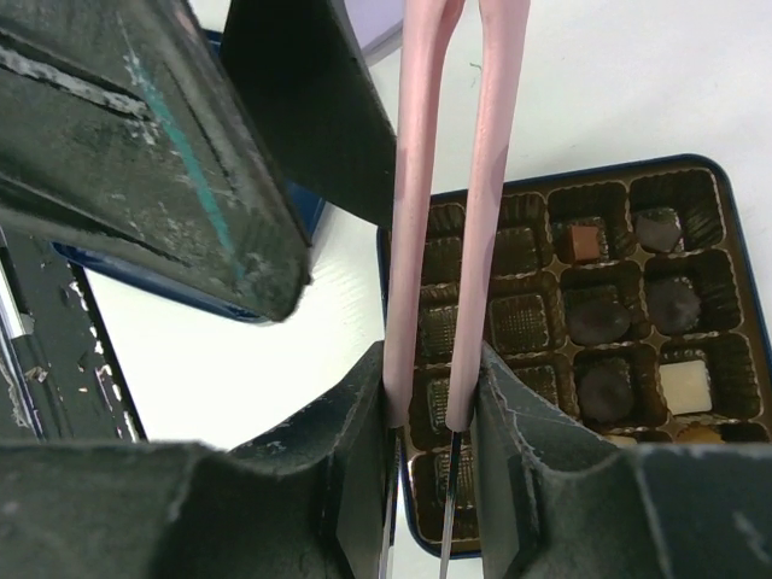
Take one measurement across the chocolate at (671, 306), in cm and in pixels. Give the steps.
Physical size: about 2.9 cm
Opposite edges: (647, 310), (700, 302)
Apparent size = sqrt((700 - 647)^2 + (310 - 302)^2) = 54 px
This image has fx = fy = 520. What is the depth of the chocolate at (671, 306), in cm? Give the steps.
Depth = focal length * physical size / apparent size = 520 * 2.9 / 54 = 27.9 cm
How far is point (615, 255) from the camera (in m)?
0.283
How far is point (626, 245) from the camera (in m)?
0.277
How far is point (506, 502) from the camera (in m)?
0.070
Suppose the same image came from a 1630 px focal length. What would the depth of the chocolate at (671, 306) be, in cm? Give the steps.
Depth = focal length * physical size / apparent size = 1630 * 2.9 / 54 = 87.5 cm
